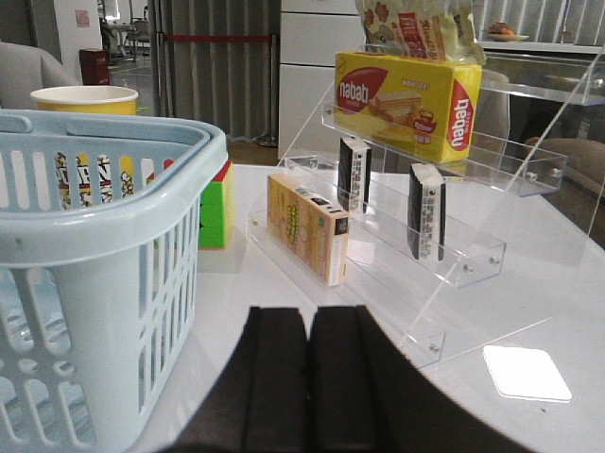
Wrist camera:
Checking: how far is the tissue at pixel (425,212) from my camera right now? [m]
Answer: The depth is 0.393 m.
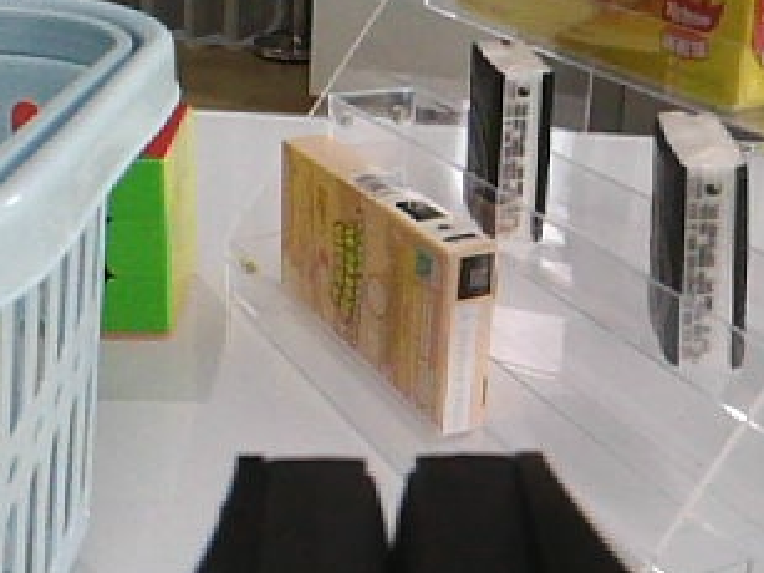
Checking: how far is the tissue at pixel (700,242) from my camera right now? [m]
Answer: The depth is 0.398 m.
